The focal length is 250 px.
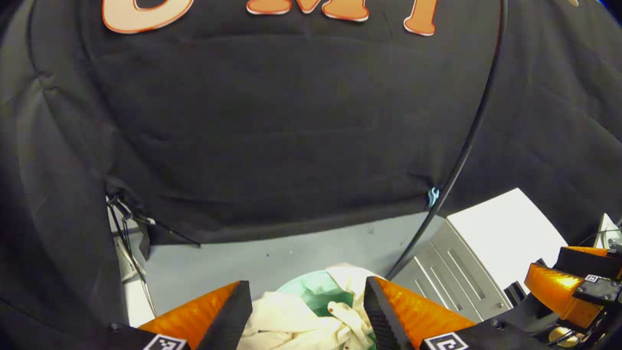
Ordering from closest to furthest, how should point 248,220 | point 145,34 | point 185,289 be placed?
point 145,34 → point 185,289 → point 248,220

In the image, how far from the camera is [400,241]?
113.6 centimetres

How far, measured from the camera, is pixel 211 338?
0.075m

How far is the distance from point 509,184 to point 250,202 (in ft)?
5.049

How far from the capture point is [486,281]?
456mm

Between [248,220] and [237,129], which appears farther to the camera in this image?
[248,220]

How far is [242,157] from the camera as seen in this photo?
84.9 cm

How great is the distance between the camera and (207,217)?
1007mm

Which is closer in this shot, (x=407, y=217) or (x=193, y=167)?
(x=193, y=167)

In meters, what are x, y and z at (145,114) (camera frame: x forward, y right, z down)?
(0.613, -0.515, -0.216)

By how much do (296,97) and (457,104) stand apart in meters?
0.612

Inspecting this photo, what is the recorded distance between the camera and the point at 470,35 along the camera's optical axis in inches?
22.69

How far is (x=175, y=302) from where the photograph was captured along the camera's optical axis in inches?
29.50

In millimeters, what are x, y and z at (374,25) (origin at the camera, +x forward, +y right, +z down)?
(571, 187, -494)

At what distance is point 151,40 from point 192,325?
0.713 metres

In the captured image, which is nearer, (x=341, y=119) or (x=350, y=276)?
(x=350, y=276)

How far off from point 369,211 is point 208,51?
3.391ft

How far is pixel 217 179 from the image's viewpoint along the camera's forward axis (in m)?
0.892

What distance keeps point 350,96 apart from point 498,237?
2.233 ft

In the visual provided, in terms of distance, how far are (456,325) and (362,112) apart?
791 millimetres

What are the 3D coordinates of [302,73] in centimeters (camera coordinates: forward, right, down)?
(67.3, -2.5, -34.5)

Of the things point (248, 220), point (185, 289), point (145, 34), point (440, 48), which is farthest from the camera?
point (248, 220)

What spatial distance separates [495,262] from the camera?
47.2 cm
